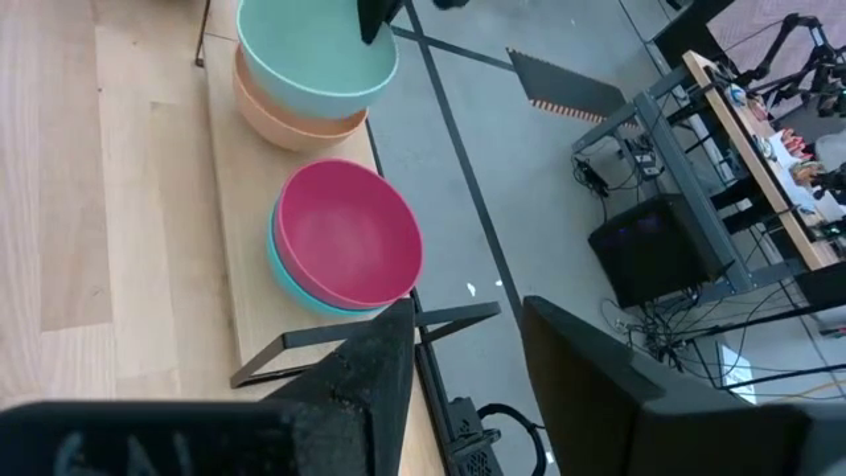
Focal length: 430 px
In the image, should the round magenta bowl @ 348,238 move up or down to reach the teal bowl @ 324,73?

up

Is the teal bowl @ 324,73 offset to the right relative to the end effector? Answer yes or no.

no

Moving left or right — which one takes the gripper away from the round magenta bowl @ 348,238?

right

